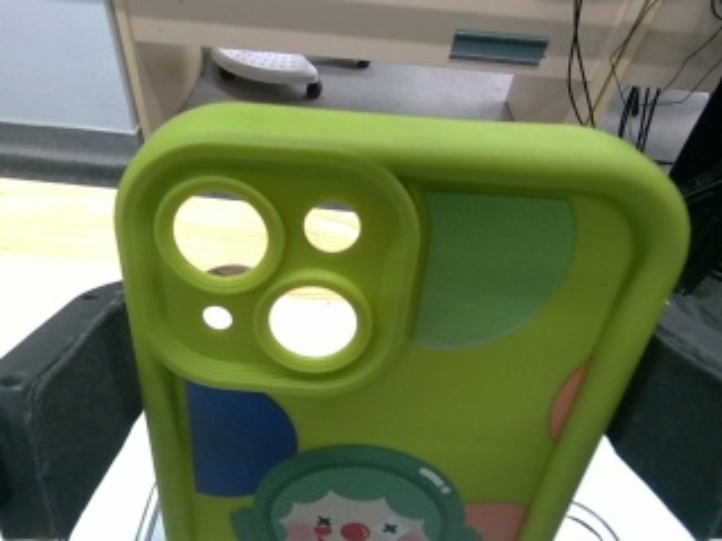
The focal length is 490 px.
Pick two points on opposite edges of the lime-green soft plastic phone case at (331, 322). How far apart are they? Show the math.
Actual span ≈ 6.5 cm
Edges: (131, 322), (655, 322)
Apparent span = 655 - 131 = 524 px
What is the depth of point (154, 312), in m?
0.063
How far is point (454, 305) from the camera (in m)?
0.061
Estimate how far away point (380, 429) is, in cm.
7.1
